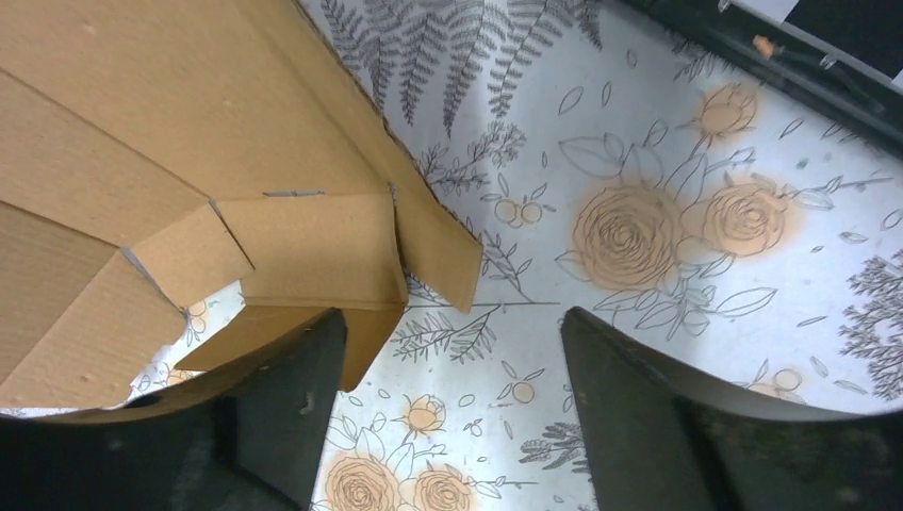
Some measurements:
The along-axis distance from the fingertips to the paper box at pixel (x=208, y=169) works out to 0.065 metres.
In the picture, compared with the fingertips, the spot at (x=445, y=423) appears lower.
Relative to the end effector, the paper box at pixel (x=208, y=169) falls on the left.
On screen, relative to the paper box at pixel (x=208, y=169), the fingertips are lower.
